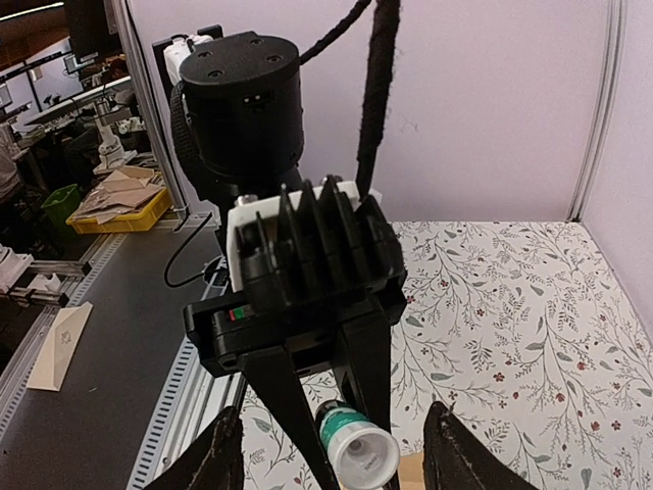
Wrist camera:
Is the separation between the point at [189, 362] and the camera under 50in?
yes

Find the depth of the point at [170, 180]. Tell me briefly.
The camera is 31.7in from the point at [170, 180].

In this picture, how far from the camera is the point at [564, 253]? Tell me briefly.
Depth: 24.8in.

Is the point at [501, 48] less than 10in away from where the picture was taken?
no

